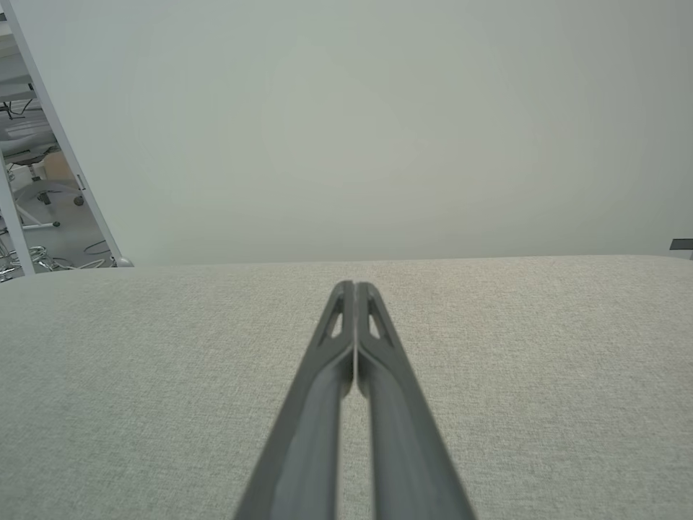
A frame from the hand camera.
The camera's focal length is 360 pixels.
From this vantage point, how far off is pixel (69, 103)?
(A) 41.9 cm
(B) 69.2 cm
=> (B)
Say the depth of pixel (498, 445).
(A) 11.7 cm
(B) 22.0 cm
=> (B)
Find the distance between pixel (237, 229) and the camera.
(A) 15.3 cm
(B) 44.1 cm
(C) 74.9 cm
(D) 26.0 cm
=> (C)
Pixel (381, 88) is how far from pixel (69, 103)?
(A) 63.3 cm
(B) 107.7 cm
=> (A)
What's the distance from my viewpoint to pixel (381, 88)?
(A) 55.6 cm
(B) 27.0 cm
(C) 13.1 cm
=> (A)
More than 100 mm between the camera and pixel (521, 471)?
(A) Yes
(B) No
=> (A)
